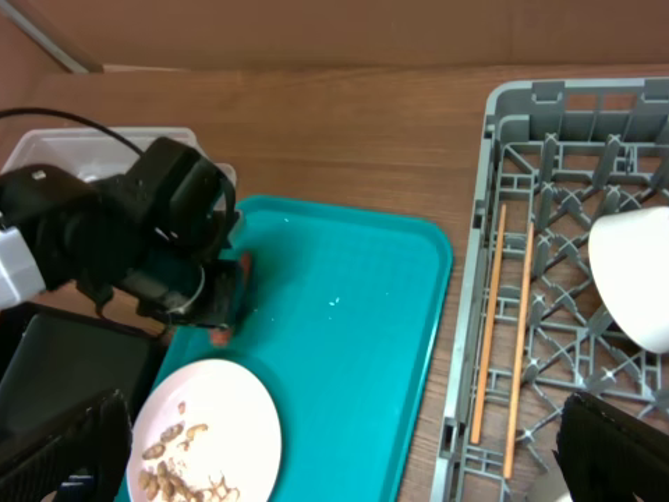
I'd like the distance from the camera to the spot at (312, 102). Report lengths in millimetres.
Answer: 658 millimetres
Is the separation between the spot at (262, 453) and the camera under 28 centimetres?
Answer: no
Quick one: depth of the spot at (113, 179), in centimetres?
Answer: 36.1 centimetres
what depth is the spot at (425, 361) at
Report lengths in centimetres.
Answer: 44.8 centimetres
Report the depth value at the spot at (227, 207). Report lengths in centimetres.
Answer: 44.5 centimetres
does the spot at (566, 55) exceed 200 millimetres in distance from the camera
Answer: yes
